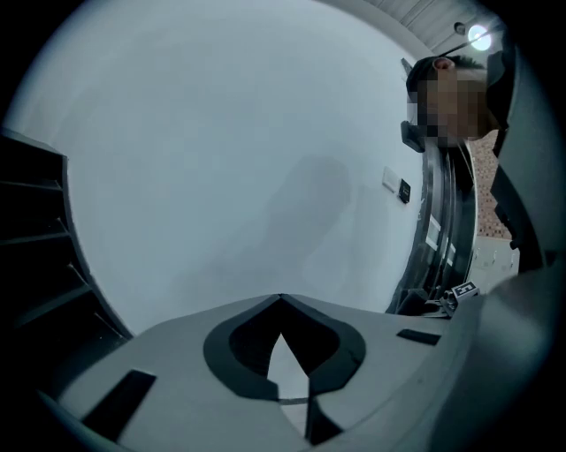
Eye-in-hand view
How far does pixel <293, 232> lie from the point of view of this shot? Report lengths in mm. About 392 millimeters from the camera.
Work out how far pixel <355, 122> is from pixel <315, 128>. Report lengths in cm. 20.1 centimeters or so.
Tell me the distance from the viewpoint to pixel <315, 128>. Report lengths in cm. Roughly 39.1 centimeters.
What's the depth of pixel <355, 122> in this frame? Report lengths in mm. The camera is 417 millimeters from pixel <355, 122>.
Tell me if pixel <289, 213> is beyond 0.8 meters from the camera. No.
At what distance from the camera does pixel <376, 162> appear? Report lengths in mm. The camera is 438 millimeters from pixel <376, 162>.
